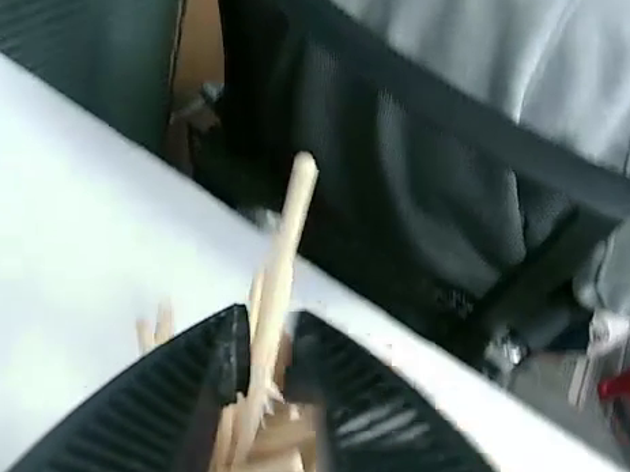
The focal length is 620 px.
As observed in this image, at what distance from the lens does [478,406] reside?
0.469 meters

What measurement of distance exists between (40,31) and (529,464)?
2.427 feet

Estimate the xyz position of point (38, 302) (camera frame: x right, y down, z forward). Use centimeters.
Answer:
(-19.4, 4.7, 42.4)

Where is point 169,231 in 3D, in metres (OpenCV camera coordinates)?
(-0.119, -0.003, 0.499)

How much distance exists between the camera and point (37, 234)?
464mm

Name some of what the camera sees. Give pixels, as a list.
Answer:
- single chopstick [290, 201]

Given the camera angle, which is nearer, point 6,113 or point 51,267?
point 51,267

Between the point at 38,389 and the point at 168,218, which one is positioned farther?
the point at 168,218

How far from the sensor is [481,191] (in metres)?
0.544

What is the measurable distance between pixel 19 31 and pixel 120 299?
49.1 cm

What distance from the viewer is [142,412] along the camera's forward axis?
9.8cm

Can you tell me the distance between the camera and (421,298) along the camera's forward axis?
614 mm

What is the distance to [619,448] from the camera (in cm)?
143.5

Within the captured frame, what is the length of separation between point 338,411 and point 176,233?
41.8 cm

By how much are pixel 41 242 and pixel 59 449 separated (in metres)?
0.410

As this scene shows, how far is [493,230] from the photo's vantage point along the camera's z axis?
55.5cm

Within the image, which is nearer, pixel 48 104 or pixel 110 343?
pixel 110 343

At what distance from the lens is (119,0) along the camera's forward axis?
853 mm
